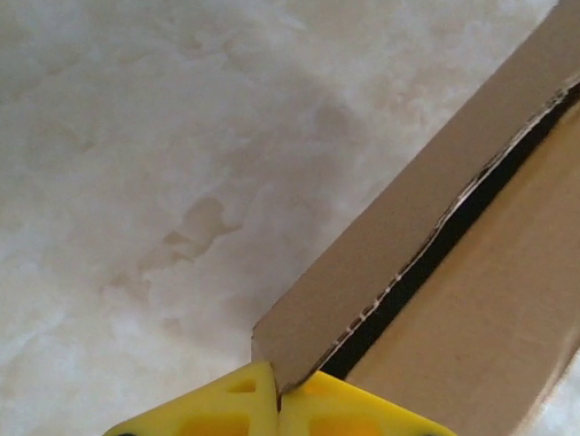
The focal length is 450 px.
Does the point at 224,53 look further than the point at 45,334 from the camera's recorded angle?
Yes

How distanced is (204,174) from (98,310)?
0.095 metres

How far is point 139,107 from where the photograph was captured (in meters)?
0.255

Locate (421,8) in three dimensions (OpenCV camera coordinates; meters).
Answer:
(0.092, -0.148, 0.321)

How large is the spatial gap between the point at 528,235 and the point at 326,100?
18.8 centimetres

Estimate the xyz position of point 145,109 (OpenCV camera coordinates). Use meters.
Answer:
(-0.083, -0.062, 0.256)

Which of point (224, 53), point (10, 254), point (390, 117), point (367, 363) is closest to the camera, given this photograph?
point (367, 363)

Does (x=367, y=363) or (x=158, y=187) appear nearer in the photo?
(x=367, y=363)

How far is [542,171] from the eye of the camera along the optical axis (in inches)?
5.14

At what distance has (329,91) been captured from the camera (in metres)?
0.293

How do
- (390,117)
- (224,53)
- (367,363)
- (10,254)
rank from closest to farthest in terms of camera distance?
1. (367,363)
2. (10,254)
3. (224,53)
4. (390,117)

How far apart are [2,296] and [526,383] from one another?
0.235 metres

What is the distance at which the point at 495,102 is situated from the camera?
0.406 ft

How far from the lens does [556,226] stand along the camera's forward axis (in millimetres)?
129

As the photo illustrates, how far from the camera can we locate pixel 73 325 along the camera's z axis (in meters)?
0.234

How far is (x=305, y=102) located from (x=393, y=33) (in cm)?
8.5

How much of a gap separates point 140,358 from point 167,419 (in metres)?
0.192

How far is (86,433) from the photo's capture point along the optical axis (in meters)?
0.231

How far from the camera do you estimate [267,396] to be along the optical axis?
0.075 meters

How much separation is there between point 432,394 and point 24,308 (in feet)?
0.679

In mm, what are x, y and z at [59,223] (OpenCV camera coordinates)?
(-123, 3, 236)

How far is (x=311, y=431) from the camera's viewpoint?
0.224 ft

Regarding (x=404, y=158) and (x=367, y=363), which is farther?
(x=404, y=158)
